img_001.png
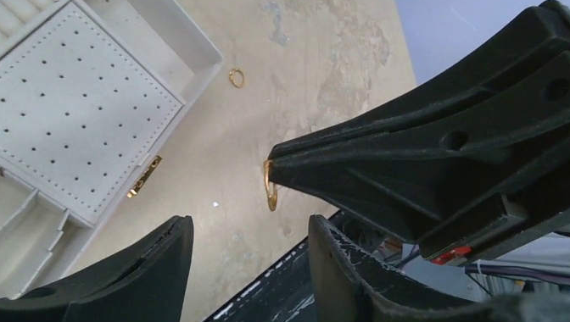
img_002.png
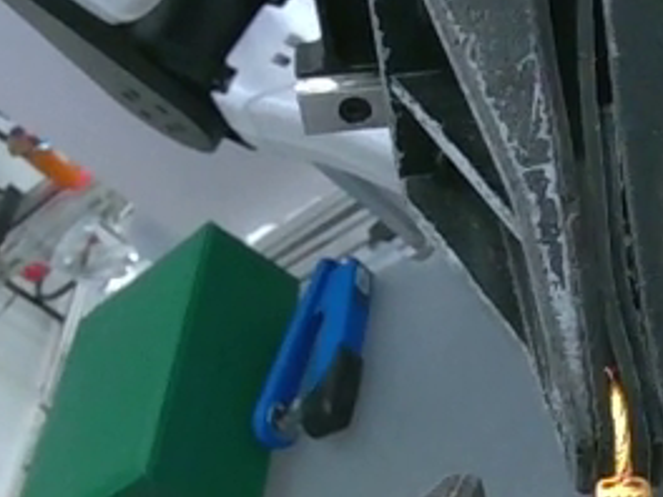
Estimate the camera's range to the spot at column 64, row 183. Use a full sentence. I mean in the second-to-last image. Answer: From the lens, the spot at column 64, row 183 is about 0.208m away.
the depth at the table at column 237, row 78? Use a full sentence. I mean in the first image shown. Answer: The camera is separated from the table at column 237, row 78 by 0.408m.
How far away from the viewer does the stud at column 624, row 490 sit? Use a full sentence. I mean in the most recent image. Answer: Judging by eye, the stud at column 624, row 490 is 0.137m from the camera.
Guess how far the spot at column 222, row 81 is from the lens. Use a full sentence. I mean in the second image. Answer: The distance from the camera to the spot at column 222, row 81 is 0.523m.
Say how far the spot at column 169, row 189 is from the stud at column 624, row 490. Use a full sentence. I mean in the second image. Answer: The spot at column 169, row 189 and the stud at column 624, row 490 sit about 0.912m from each other.
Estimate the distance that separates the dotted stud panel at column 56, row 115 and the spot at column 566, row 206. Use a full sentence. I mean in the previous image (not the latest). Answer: Going straight from the dotted stud panel at column 56, row 115 to the spot at column 566, row 206 covers 0.251m.
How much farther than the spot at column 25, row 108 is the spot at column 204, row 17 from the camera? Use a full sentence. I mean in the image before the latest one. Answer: Depth-wise, the spot at column 204, row 17 exceeds the spot at column 25, row 108 by 0.184m.
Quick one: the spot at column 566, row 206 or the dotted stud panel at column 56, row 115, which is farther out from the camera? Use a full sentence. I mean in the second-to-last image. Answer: Of the dotted stud panel at column 56, row 115 and the spot at column 566, row 206, the one with the larger depth is the dotted stud panel at column 56, row 115.
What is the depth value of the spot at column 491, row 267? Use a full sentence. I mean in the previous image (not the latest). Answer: Relative to the camera, the spot at column 491, row 267 sits at a depth of 0.773m.
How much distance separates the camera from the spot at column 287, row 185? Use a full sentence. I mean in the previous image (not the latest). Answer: The z-distance from the camera to the spot at column 287, row 185 is 0.171m.
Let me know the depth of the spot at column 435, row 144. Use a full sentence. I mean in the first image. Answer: Looking through the camera, the spot at column 435, row 144 is about 0.137m away.
